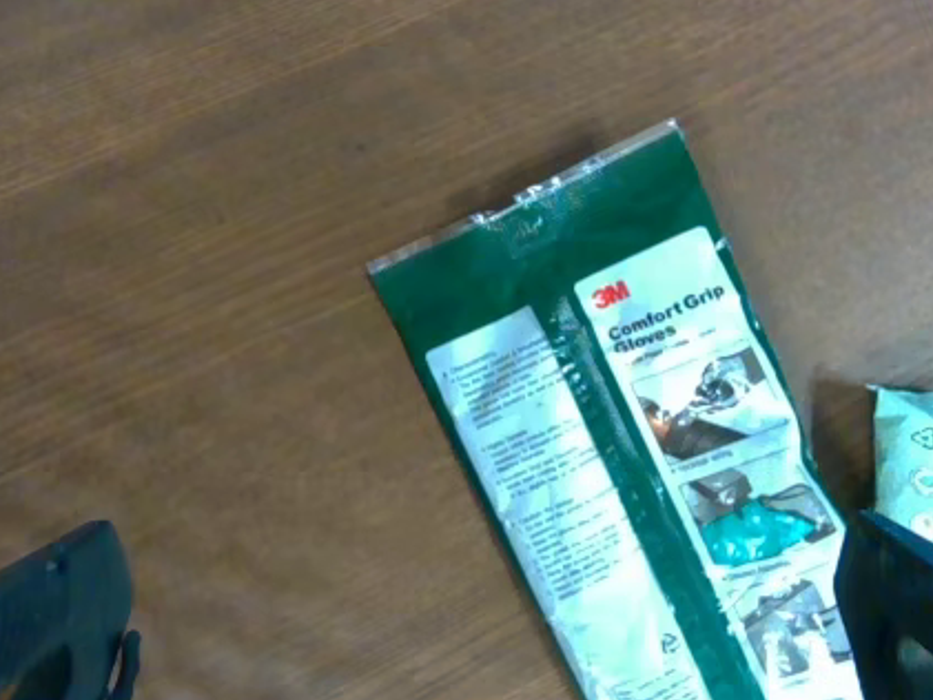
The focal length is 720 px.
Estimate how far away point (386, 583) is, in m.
0.31
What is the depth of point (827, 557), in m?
0.29
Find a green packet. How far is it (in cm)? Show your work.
Pixel: (566, 304)
Opposite edges: (501, 533), (788, 398)
Apparent span = √((788 − 501)² + (533 − 398)²) = 317 px
Actual span ≈ 13.2 cm
Depth = focal length × actual span ÷ apparent span = 720 × 13.2 ÷ 317 = 30.0 cm
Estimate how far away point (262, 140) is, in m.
0.31
